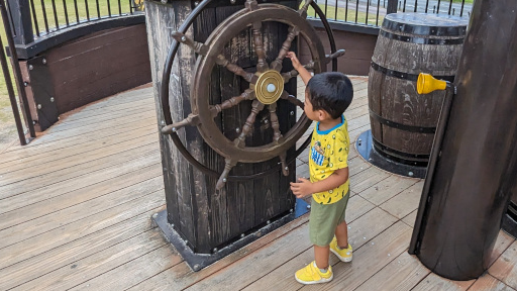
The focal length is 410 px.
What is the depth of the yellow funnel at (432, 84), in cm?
167.3
